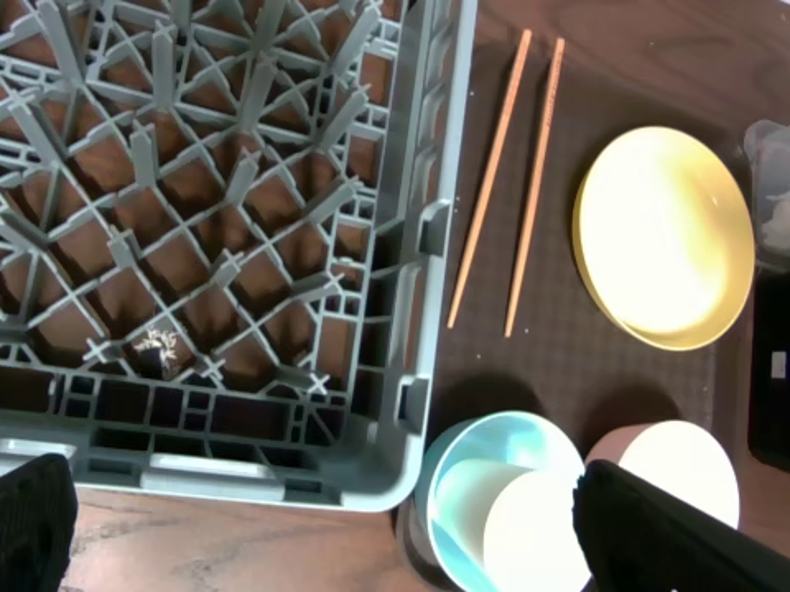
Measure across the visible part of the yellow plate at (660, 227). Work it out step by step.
Physical size ≈ 18.2 cm
Edge pixels: (663, 129), (663, 347)
Size in the image = 347 − 129 = 218 px
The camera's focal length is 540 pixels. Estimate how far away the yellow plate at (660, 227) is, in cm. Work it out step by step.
Depth = focal length × physical size / size in the image = 540 × 18.2 / 218 = 45.1 cm
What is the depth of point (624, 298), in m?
0.434
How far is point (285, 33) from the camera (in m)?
0.360
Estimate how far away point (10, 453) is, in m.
0.236
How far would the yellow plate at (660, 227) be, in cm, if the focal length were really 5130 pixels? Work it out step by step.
Depth = focal length × physical size / size in the image = 5130 × 18.2 / 218 = 428.3 cm
